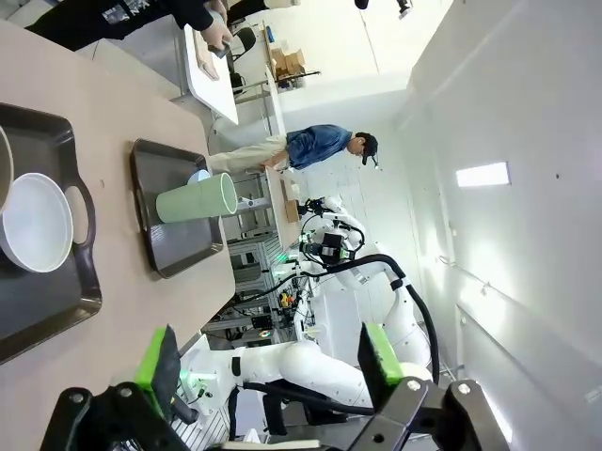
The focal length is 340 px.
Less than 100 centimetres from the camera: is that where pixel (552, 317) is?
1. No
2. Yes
1. No
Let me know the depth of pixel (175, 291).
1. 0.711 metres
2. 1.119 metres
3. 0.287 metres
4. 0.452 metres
1. 0.711 metres
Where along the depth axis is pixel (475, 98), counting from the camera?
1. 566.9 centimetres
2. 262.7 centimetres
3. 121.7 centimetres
2. 262.7 centimetres
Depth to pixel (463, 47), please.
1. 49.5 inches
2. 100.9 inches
2. 100.9 inches
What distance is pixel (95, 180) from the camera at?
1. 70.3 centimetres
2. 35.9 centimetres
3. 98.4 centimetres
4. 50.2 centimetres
4. 50.2 centimetres
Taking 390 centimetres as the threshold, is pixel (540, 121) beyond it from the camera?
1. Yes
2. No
2. No
